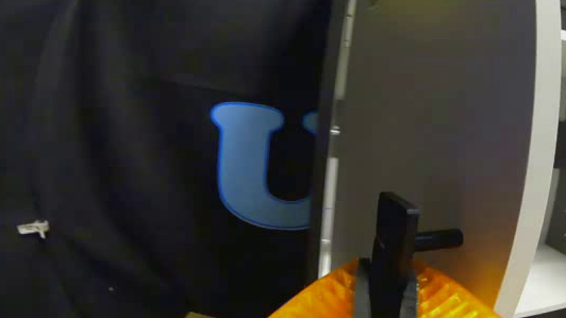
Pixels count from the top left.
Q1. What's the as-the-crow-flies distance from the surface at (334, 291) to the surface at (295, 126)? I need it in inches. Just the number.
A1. 20.8

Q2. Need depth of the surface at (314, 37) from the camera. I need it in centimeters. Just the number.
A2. 60.3

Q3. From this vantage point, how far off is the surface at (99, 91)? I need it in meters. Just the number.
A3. 0.661

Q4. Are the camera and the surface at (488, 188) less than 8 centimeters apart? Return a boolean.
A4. False

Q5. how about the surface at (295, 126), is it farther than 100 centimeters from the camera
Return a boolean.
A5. False

